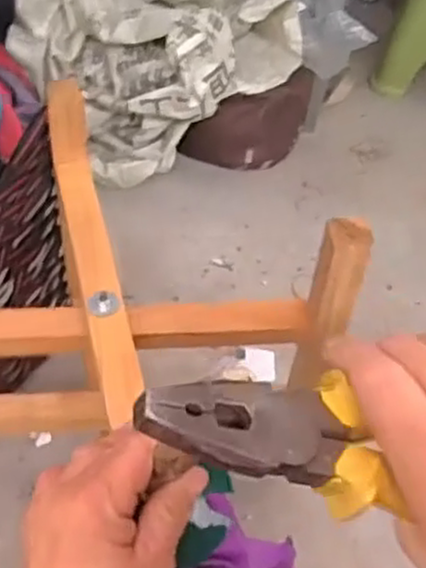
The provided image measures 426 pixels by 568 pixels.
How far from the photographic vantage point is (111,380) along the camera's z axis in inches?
20.91

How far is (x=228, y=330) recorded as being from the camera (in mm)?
588

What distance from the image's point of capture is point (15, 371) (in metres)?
0.755

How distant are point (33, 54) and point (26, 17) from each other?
0.143ft

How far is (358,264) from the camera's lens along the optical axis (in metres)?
0.533

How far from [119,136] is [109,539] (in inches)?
28.00

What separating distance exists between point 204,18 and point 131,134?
7.67 inches

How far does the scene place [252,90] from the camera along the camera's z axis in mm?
945

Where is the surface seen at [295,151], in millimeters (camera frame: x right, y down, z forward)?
(124, -201, 1107)

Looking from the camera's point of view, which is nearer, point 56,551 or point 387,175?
point 56,551

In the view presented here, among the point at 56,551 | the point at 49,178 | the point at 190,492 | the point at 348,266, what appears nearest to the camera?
the point at 56,551

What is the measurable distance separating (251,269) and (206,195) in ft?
0.485

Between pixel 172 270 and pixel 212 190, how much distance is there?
15.2cm

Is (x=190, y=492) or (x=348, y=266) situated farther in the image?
(x=348, y=266)

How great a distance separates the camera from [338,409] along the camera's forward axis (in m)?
0.264

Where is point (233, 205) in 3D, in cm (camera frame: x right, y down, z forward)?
(2.8, -10.9, 101.7)

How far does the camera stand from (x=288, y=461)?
0.243 meters

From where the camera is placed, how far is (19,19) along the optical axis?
2.815ft

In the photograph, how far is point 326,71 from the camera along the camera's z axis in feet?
3.263

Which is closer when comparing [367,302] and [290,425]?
[290,425]

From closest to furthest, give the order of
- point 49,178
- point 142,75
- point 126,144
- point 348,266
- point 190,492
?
point 190,492
point 348,266
point 49,178
point 142,75
point 126,144

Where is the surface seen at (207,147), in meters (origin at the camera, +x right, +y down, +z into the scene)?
(-0.007, -0.179, 0.955)

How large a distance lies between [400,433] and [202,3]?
754 millimetres
